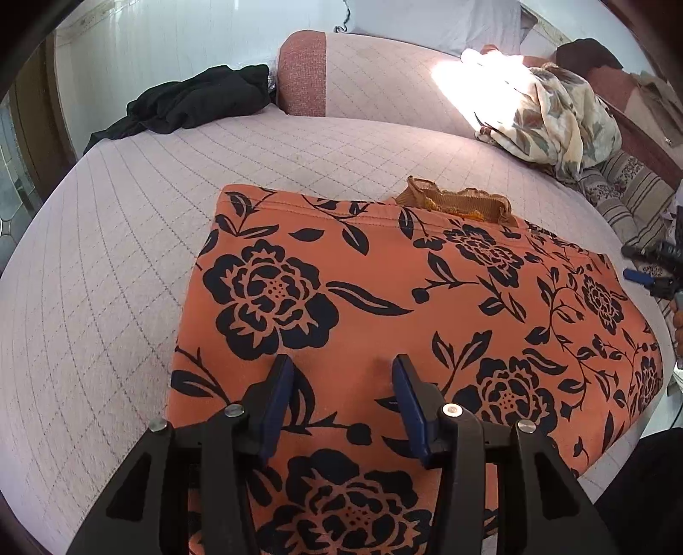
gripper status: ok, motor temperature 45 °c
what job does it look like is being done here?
it looks like someone is handling or folding a piece of clothing with grippers.
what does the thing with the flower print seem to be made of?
smooth, stretchy-looking fabric
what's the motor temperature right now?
the motor temperature is 45 °c.
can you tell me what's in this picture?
an orange cloth item with a black floral print is spread out on a pale quilted surface in front of two black gripper jaws, with more crumpled fabric in the background.
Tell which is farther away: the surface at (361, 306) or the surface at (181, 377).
surface at (361, 306)
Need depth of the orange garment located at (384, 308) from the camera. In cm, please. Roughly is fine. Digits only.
15
